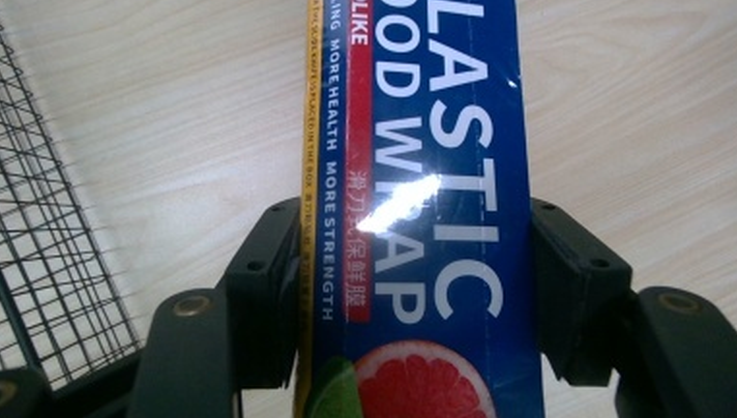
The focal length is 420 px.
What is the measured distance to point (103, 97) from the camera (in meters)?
0.23

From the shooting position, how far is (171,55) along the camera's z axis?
0.765 ft

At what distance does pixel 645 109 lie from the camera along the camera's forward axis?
265mm

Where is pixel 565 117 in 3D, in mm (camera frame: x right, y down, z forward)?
(123, -57, 259)

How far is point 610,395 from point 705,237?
119 mm

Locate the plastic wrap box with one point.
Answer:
(424, 163)

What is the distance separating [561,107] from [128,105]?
25.5 cm

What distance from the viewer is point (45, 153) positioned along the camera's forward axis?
8.84 inches

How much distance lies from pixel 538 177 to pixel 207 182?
19.5cm

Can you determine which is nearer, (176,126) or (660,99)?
(176,126)

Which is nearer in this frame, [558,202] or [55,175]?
[55,175]

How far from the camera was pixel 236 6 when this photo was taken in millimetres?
238

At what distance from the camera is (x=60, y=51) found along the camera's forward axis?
0.23m

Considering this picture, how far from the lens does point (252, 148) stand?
237mm

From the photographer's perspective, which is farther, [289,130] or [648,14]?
[648,14]

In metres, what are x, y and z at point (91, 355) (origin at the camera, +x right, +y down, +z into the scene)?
(-0.148, 0.078, 0.226)

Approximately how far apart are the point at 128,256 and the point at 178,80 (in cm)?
10.1

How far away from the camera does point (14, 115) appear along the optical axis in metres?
0.22
